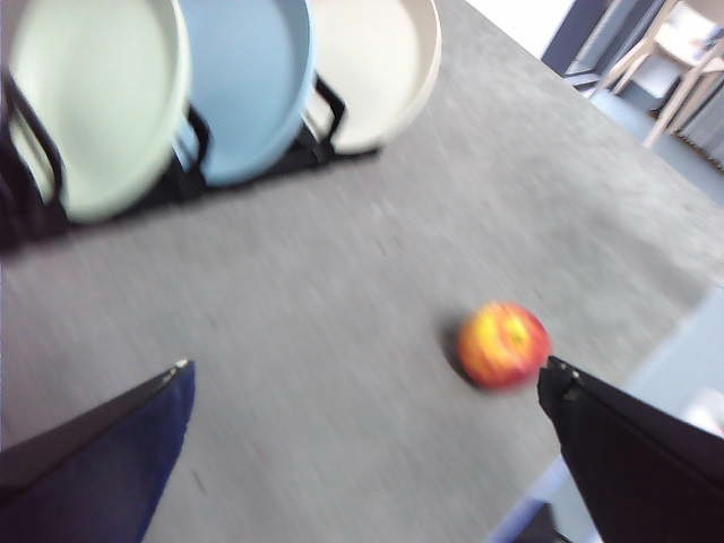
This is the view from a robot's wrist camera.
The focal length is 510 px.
[request] From where this photo was taken, how far away is the apple located at (505, 344) (millimeters)?
[reply] About 421 mm.
[request] Which of these is closer to the viewer: point (93, 431) or the green plate located at (103, 103)?
[reply] It's point (93, 431).
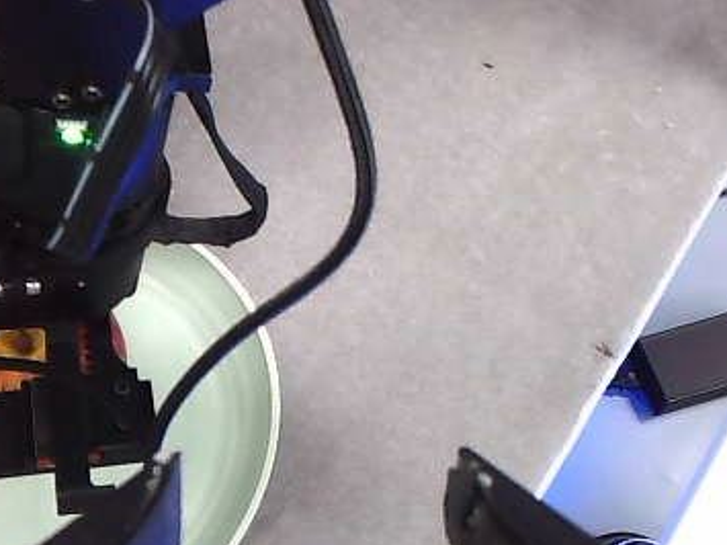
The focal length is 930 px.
[request] From where this photo was taken, how far away is point (723, 160) (millimeters)?
[reply] About 466 mm.
[request] Which of these is closer to the viewer: the black box located at (701, 355) or the plate located at (230, 394)?
[reply] It's the plate.
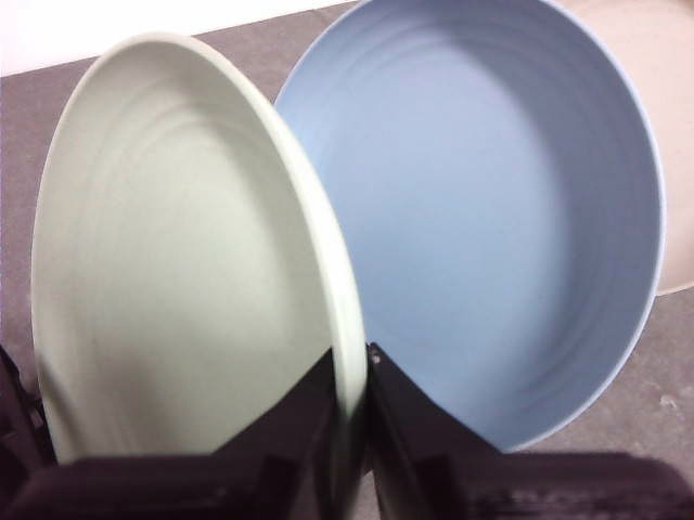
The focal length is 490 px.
[request] From where this photo was taken, how far away is the green plate located at (183, 271) (millimeters)?
[reply] About 180 mm.
[request] Which of these is closer to the viewer: point (25, 333) or the blue plate located at (488, 216)?
[reply] It's the blue plate located at (488, 216).
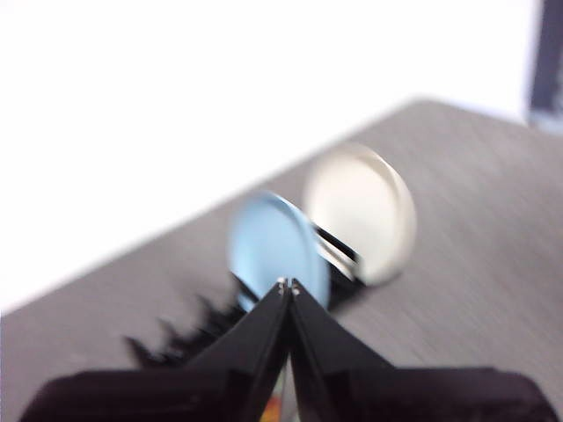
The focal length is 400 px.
[request] From where this photo was taken, how far away is the light blue plate located at (274, 247) (millimeters)?
[reply] About 540 mm.
[request] Which of these is closer to the viewer: point (312, 284) or the cream-white plate located at (361, 212)?
[reply] It's point (312, 284).
